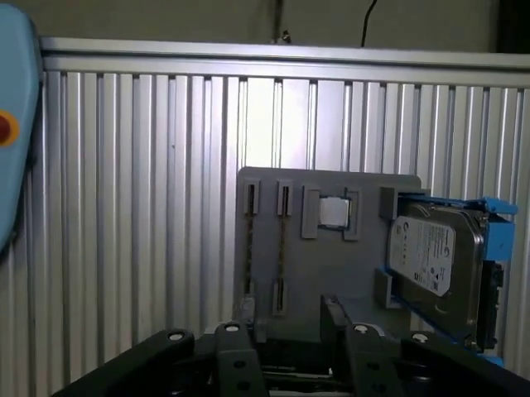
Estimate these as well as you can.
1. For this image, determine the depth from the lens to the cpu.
35.8 cm
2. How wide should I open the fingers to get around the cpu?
3.1 cm
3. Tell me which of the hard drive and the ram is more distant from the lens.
the ram
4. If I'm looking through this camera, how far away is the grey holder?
37.0 cm
